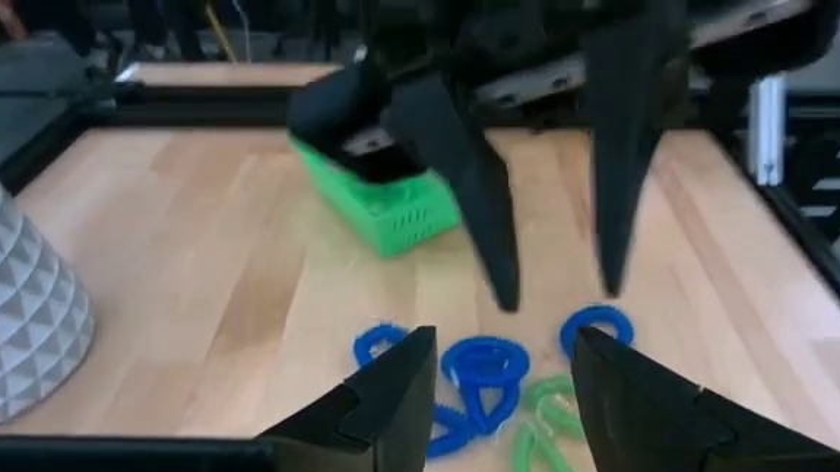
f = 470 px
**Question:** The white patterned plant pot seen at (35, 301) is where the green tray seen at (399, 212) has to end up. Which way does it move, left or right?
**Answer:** left

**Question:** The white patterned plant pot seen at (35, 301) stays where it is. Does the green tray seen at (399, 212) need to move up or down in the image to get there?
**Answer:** down

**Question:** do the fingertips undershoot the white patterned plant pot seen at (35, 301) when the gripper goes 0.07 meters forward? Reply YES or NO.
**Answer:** YES

